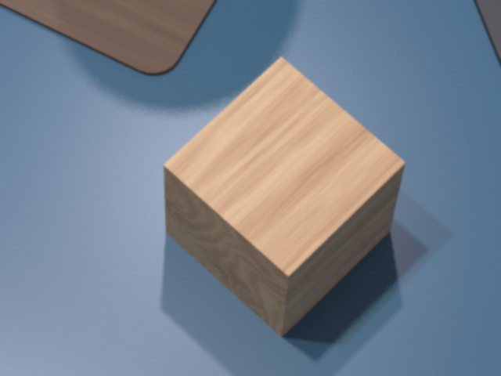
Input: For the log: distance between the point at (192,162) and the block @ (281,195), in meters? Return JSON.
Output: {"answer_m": 0.031}
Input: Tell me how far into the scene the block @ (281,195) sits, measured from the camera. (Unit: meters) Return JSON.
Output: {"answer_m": 0.658}
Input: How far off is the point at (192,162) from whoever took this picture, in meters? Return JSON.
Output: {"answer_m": 0.663}
